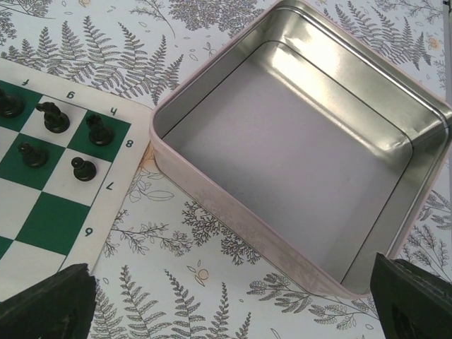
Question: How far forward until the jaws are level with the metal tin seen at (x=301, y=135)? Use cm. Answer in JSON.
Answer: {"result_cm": 19.4}

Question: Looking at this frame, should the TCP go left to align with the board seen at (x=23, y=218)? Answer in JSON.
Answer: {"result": true}

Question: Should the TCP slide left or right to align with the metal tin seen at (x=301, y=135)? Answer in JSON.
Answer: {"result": "right"}

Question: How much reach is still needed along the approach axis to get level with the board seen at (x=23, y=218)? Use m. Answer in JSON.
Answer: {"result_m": 0.101}

